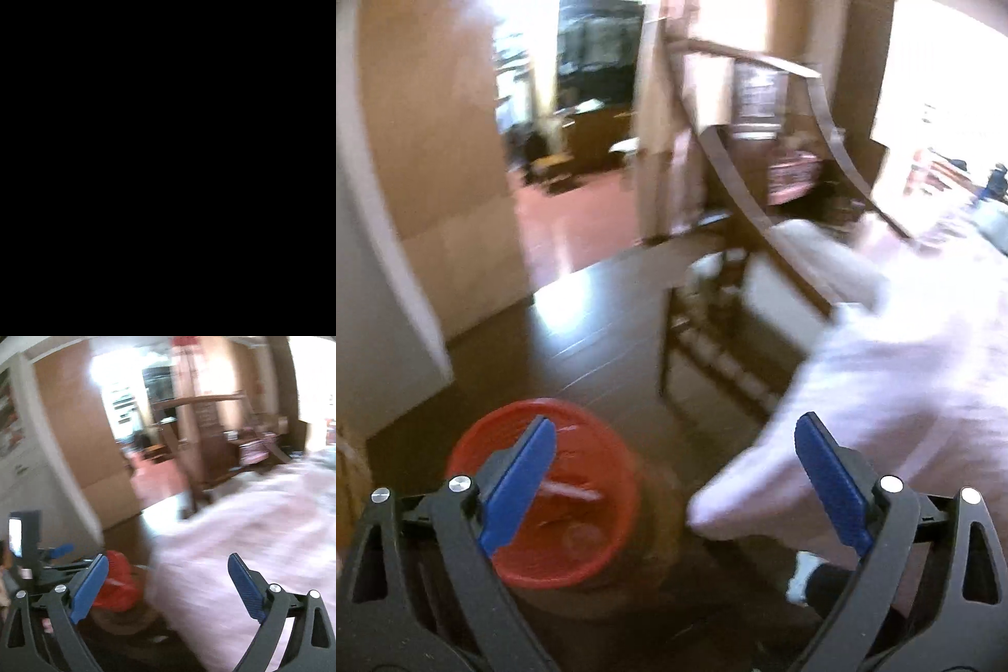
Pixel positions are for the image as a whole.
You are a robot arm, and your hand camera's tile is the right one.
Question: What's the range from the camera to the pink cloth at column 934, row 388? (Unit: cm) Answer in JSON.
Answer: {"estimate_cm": 14.0}

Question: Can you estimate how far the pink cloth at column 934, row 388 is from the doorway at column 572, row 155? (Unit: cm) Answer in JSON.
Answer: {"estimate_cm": 324.8}

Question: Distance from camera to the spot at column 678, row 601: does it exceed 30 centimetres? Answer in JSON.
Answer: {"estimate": true}

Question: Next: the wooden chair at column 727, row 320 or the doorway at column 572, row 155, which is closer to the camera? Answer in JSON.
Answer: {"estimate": "wooden chair"}

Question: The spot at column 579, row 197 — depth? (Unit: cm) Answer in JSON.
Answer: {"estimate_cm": 238.2}

